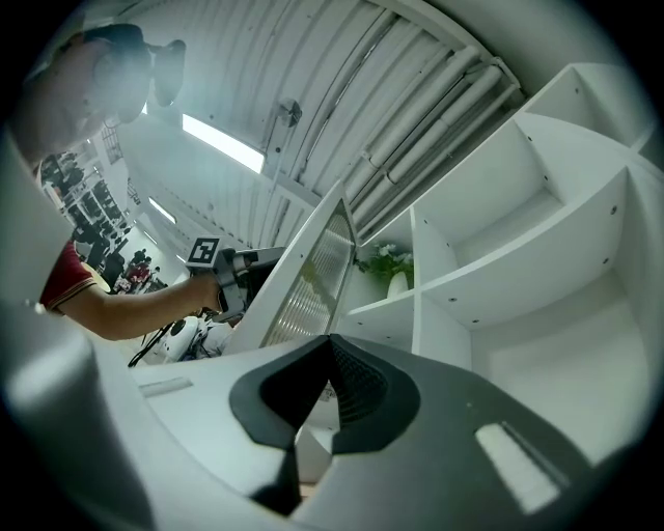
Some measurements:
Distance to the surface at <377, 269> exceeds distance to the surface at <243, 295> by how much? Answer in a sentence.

The surface at <377, 269> sits 13.4 in further back.

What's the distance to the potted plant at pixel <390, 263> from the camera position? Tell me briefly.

Depth: 21.6 in.

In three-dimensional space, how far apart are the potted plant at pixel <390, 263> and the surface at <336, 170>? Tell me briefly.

48.5 in or so.

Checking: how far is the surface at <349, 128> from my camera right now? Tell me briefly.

Roughly 41.9 in.

